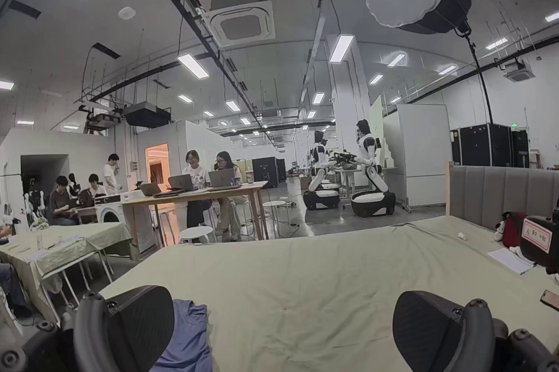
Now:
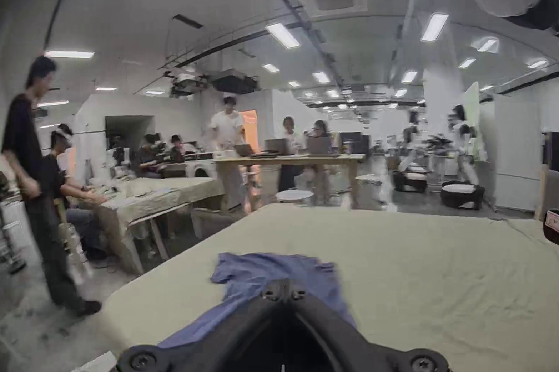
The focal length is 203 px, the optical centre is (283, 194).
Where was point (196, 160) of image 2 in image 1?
[105, 204]
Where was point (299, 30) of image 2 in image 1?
[209, 60]
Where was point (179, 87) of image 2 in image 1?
[93, 122]
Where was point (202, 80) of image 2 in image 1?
[115, 114]
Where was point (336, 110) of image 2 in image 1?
[251, 136]
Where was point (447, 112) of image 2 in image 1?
[355, 128]
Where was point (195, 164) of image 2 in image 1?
[104, 207]
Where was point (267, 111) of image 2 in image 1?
[180, 144]
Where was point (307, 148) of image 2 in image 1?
[211, 182]
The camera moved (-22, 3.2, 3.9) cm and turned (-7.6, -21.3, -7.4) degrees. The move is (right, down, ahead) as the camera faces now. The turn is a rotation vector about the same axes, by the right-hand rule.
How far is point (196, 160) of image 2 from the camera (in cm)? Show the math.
Match in image 1: (105, 204)
Lens distortion: too large to triangulate
Depth ~ 258.5 cm
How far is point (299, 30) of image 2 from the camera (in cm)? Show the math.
Match in image 1: (209, 60)
Lens distortion: too large to triangulate
Depth ~ 506.4 cm
